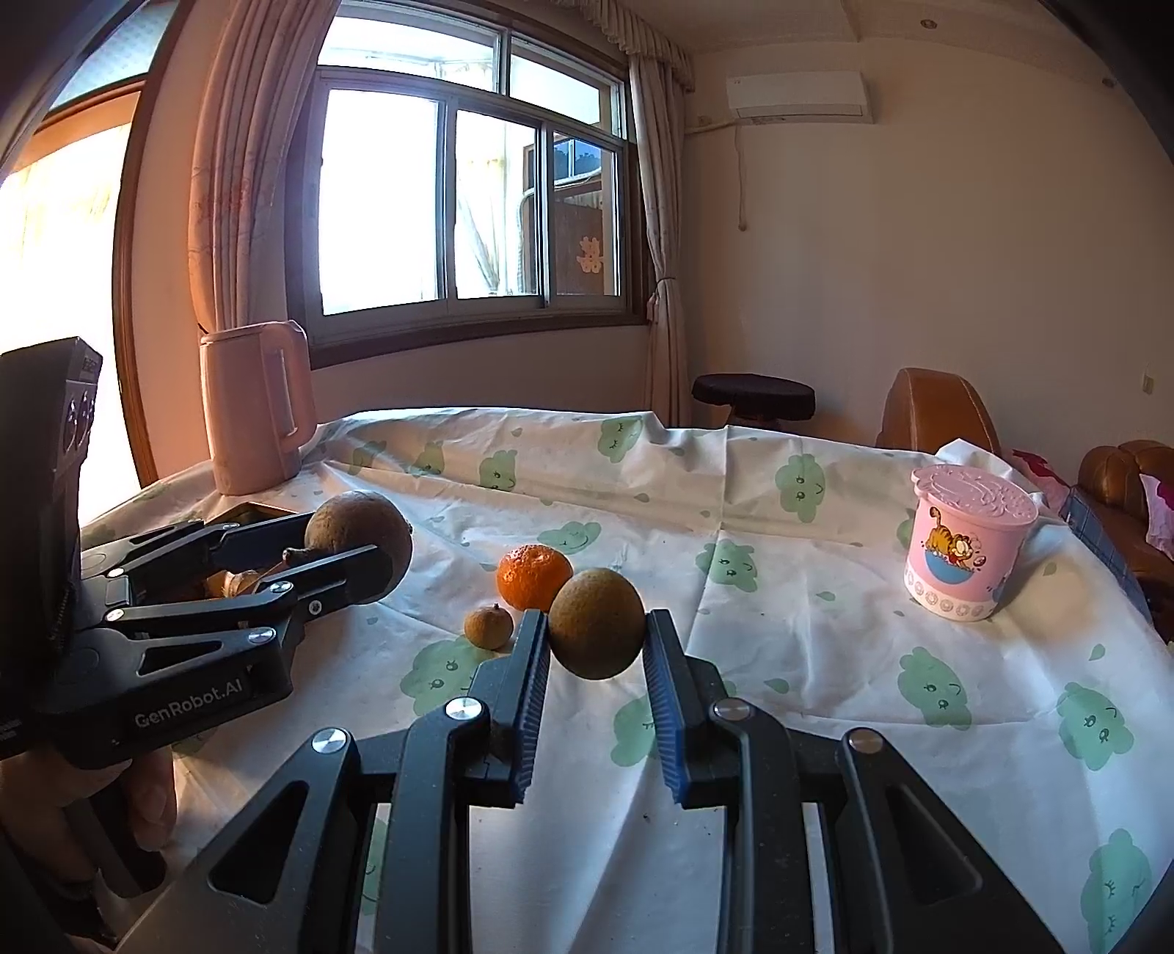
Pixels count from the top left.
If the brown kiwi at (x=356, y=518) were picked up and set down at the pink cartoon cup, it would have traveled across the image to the right.
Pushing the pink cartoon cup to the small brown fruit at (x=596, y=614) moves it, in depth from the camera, closer
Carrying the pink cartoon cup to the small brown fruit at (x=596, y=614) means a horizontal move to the left in the frame.
